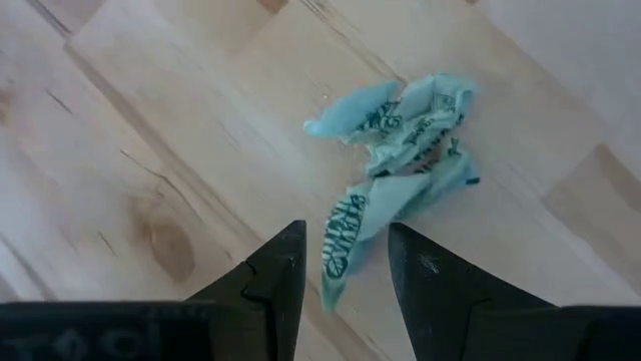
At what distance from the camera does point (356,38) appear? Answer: Approx. 0.130 metres
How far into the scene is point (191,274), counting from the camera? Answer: Approx. 0.133 metres
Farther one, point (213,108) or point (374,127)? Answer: Point (213,108)
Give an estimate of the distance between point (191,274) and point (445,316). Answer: Approx. 0.103 metres
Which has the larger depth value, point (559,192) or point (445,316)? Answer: Point (559,192)
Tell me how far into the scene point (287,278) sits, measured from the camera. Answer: Approx. 0.073 metres
